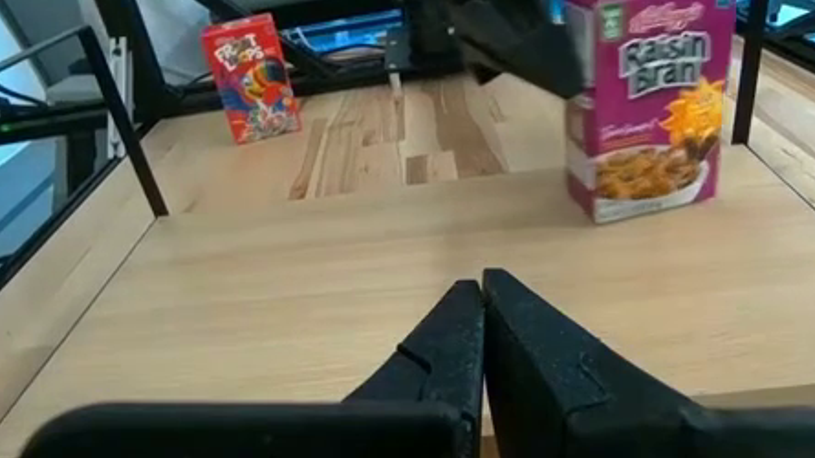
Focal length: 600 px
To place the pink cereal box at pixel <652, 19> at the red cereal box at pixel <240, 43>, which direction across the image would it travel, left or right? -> left
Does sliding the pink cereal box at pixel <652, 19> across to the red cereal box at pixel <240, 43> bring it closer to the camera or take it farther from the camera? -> farther
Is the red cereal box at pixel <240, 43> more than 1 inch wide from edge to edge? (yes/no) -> yes
